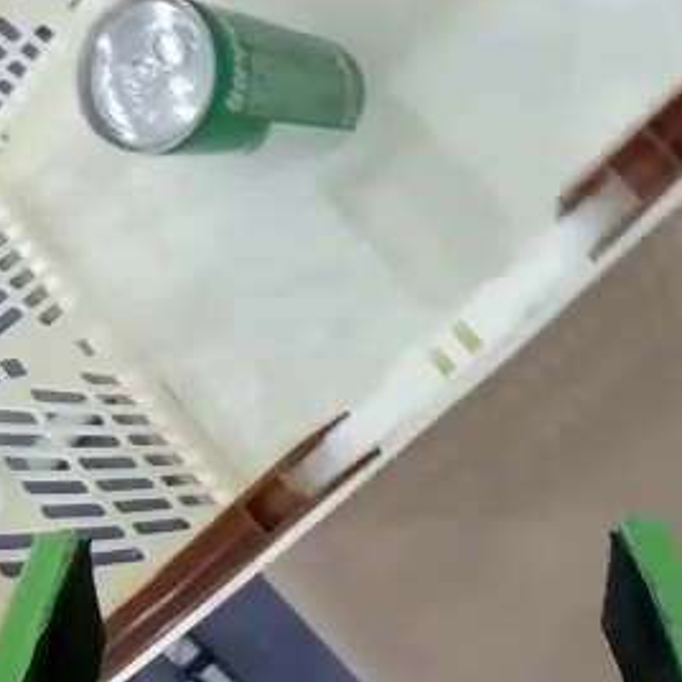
### How far should the jaws open to grab the green drink can?
About 4.5 centimeters.

### What's the distance from my viewpoint to the green drink can?
The depth is 27.1 centimeters.

